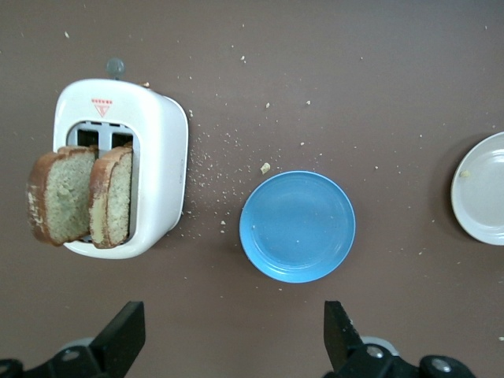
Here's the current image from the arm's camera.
Out of the toaster and the blue plate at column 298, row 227, the TCP is closer to the toaster.
